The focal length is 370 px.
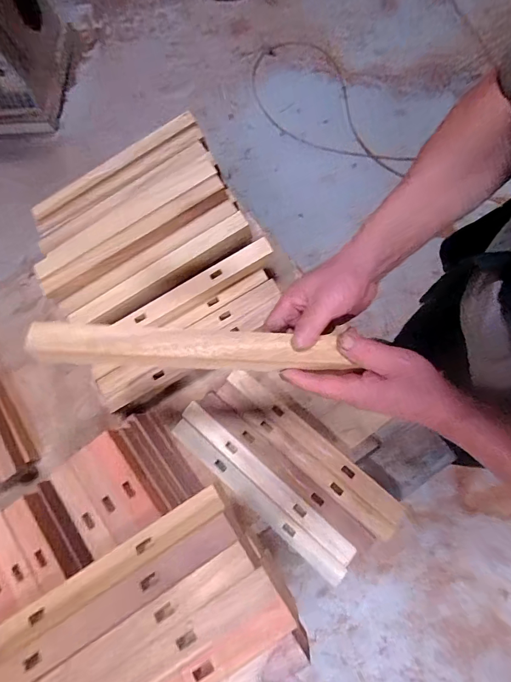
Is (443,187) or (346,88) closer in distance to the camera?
(443,187)

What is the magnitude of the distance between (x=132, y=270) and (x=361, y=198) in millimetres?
1170

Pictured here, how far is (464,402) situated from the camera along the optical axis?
1.098 ft

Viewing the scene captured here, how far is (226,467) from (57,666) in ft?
0.94

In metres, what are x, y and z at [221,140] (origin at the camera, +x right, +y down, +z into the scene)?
(-0.140, -0.827, 1.544)

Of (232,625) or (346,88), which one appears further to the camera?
(346,88)

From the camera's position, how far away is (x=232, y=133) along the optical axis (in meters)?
1.53

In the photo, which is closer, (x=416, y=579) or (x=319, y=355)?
(x=319, y=355)

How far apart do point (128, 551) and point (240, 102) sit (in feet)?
5.52

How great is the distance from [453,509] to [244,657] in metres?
1.07

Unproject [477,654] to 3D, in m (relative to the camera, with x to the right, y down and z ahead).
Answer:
(0.622, 0.877, 1.046)

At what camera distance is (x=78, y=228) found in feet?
2.02

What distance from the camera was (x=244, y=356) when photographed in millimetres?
357

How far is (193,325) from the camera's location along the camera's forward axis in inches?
23.37

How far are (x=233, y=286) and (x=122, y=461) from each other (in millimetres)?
304

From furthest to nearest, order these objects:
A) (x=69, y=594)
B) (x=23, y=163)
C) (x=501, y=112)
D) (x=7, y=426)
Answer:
(x=23, y=163) → (x=7, y=426) → (x=69, y=594) → (x=501, y=112)

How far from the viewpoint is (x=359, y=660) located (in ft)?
3.66

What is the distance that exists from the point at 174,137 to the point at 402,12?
163.5cm

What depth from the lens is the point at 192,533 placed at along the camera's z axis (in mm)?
386

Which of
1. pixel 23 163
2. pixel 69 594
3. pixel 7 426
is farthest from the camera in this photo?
pixel 23 163

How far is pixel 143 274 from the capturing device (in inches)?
23.39

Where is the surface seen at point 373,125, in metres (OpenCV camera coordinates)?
(0.476, -0.866, 1.502)

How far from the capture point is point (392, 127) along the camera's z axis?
1.49 metres
